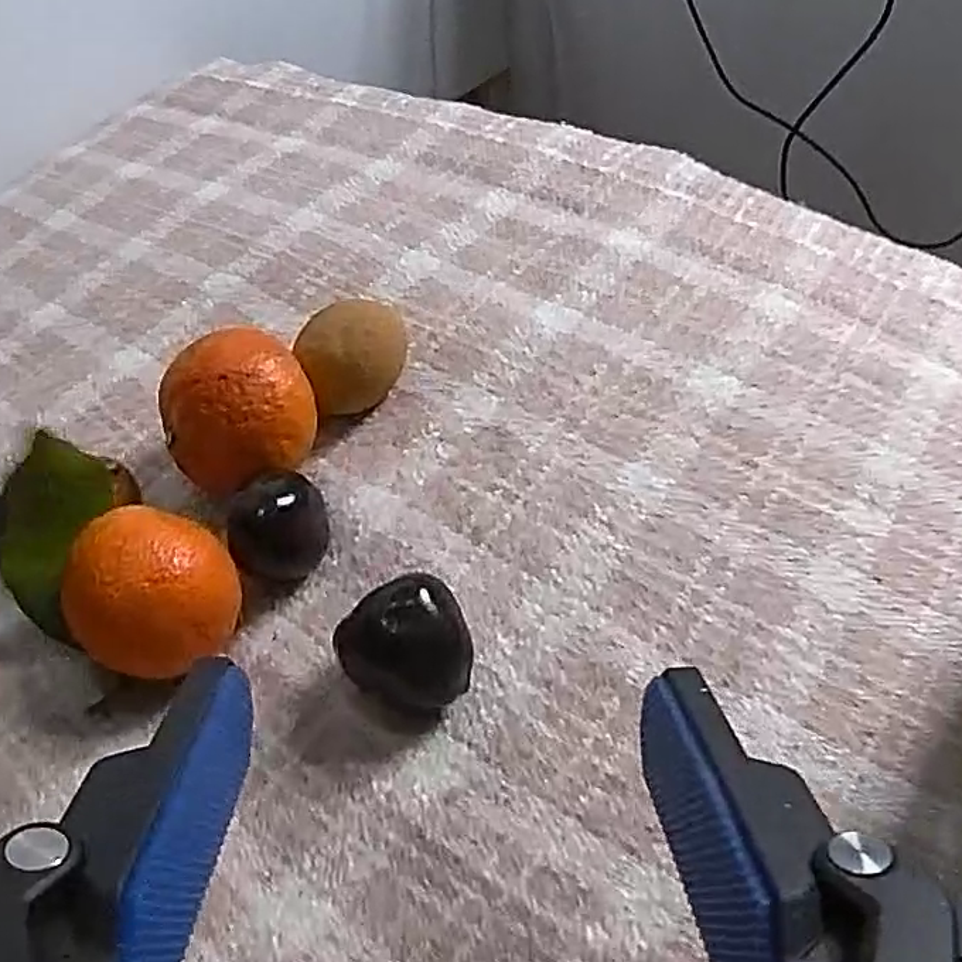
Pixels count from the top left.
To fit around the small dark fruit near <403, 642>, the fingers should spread 2.4 cm.
